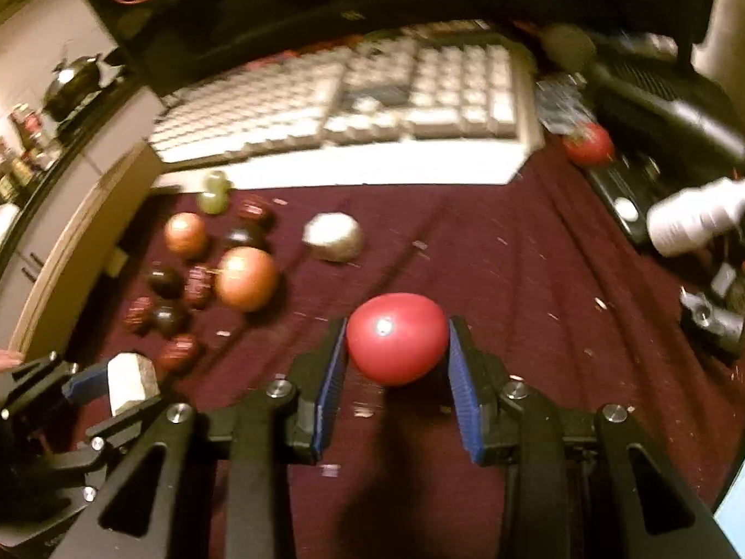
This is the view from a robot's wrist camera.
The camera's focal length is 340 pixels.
Prompt: how wide the red round fruit at 396,334 is?
a) 9 centimeters b) 2 centimeters c) 3 centimeters d) 5 centimeters
Response: c) 3 centimeters

Prompt: Which one is less deep in the scene, the keyboard or the maroon cloth?
a) the maroon cloth b) the keyboard
Response: a) the maroon cloth

